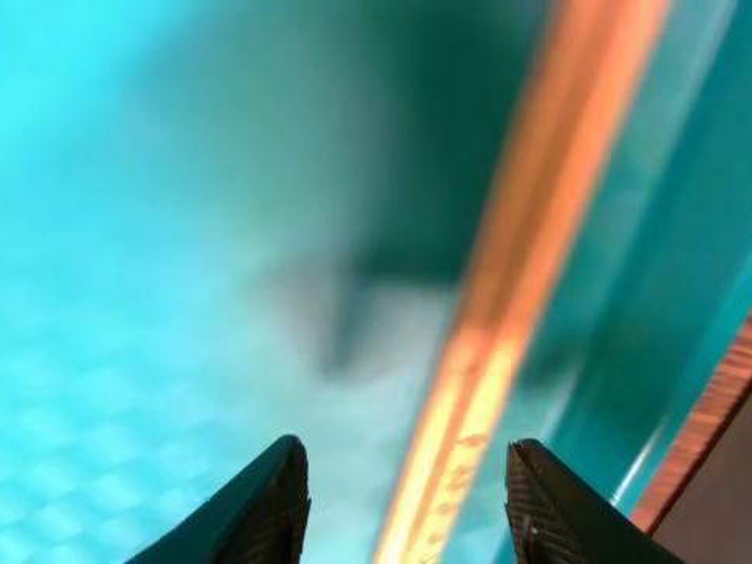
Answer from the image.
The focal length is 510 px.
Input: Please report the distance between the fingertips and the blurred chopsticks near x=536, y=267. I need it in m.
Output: 0.045
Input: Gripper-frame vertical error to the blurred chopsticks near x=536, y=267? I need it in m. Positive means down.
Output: -0.033
